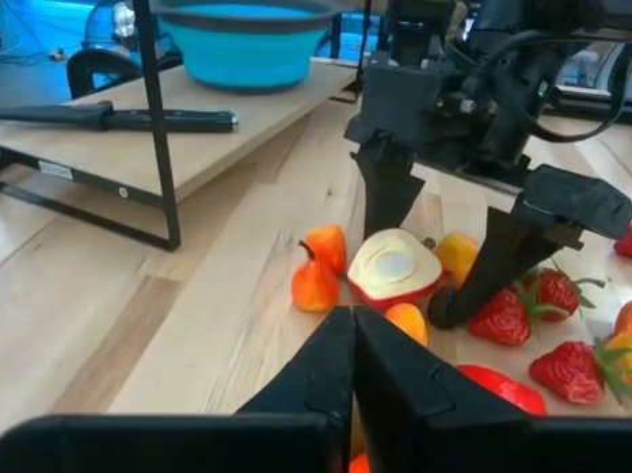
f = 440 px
Operator: Hey, are your fingertips off to the left of the blue bowl located at <243, 39>?
Robot: no
Operator: The blue bowl located at <243, 39> doesn't move. Which direction in the frame, up or down, does the wooden board located at <114, 155> have to travel to reach it?
Robot: up
Operator: In the wrist camera image, does the wooden board located at <114, 155> need to be moved right or left to be at the blue bowl located at <243, 39>?
Robot: right
Operator: Would a person carrying the blue bowl located at <243, 39> over to the knife located at <92, 115> have to move it toward the right or the left side of the photo?
Robot: left
Operator: To drag the knife located at <92, 115> across to the blue bowl located at <243, 39>, does it go up or down in the image?
Robot: up
